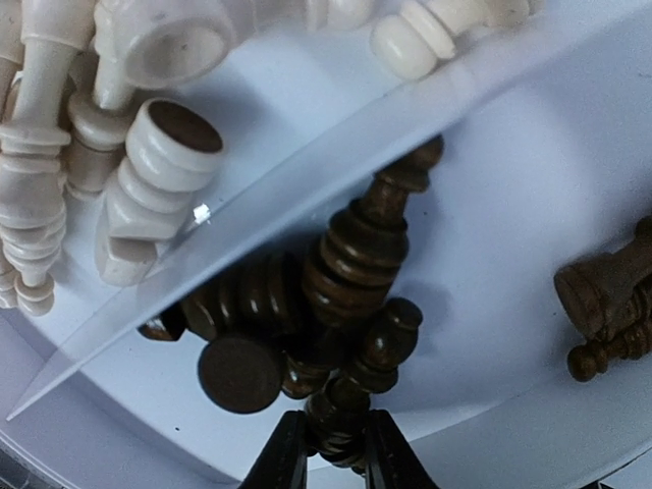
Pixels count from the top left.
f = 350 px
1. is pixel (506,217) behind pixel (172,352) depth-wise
No
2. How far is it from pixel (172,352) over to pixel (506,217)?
9.3 cm
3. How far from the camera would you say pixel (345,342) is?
7.0 cm
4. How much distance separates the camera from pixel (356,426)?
8.2 cm
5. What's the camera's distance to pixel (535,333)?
8.2 cm
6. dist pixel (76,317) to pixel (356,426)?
8.8 cm
